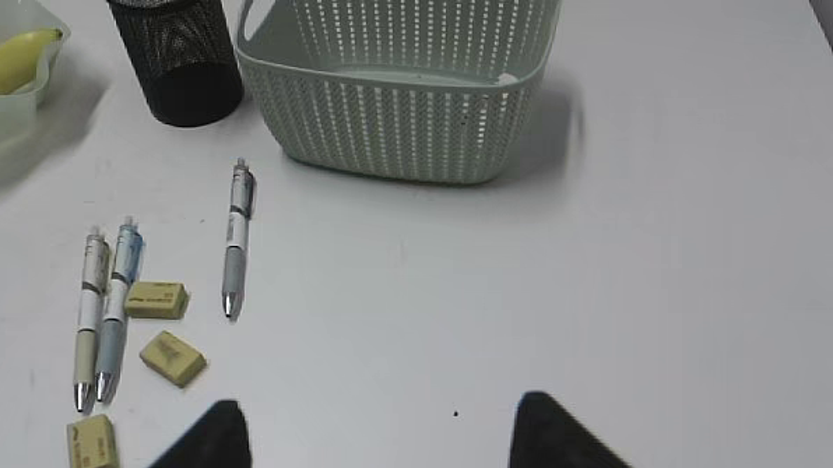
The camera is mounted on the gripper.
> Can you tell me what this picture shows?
A white table with a grey-green basket, a black mesh holder, three pens, some small tan blocks and a yellow item in a pale container, seen from above a gripper.
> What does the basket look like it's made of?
It looks like molded plastic.
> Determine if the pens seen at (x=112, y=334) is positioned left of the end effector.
yes
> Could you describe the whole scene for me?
A grey-green basket stands at the back of a white tabletop, next to a black mesh holder and a pale container with something yellow in it that looks like a banana. Three pens and three small tan blocks lie on the left side, while the right side is mostly empty. Two dark gripper fingers poke in at the bottom edge.
